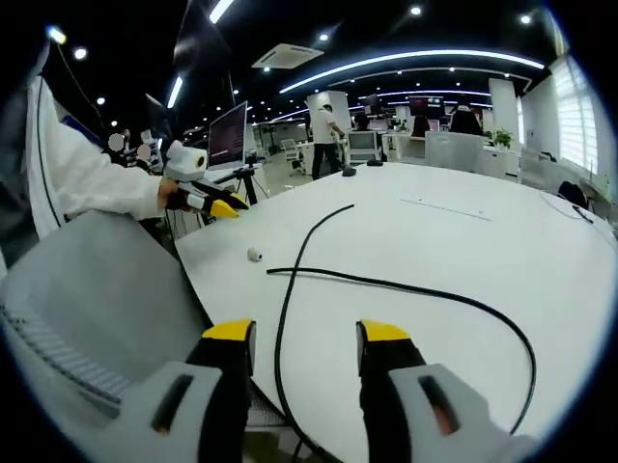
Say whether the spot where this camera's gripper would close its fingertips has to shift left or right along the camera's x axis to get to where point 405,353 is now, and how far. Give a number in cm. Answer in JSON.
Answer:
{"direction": "right", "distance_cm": 3.7}

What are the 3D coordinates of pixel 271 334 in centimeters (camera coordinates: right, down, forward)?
(-4.8, 12.8, 23.3)

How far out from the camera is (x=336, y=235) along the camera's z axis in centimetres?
43.8

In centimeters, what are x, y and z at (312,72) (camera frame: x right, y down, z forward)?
(6.5, -392.9, 384.3)

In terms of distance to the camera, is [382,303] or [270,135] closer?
[382,303]

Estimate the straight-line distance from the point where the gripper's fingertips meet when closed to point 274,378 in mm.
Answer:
115

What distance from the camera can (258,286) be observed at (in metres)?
0.32

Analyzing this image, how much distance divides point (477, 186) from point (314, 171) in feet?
12.32

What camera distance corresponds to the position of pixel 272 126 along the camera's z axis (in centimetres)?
536.9

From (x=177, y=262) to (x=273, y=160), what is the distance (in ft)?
18.24

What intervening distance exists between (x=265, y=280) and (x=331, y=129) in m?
3.73

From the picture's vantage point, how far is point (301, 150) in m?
4.55

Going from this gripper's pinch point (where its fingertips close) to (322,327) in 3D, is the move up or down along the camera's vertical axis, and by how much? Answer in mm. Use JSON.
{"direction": "down", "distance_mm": 56}

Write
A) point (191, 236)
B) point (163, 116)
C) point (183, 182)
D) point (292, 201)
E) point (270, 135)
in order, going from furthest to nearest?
1. point (270, 135)
2. point (163, 116)
3. point (292, 201)
4. point (191, 236)
5. point (183, 182)

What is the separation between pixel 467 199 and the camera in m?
0.51

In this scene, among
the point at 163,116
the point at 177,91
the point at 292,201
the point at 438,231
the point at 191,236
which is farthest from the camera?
the point at 177,91

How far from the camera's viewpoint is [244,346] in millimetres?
80

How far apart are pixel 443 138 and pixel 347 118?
543.1 cm

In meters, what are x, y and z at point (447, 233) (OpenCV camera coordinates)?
(0.296, 0.001, 0.366)

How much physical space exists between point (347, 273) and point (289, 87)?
5867mm

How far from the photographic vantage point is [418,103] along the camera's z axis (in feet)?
7.76

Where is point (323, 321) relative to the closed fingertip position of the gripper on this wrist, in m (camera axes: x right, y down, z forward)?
(0.013, 0.051, 0.117)

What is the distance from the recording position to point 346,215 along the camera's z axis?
0.52 meters

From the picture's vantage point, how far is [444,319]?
198mm

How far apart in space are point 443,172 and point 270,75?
473.6 cm

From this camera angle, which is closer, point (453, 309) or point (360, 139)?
point (453, 309)
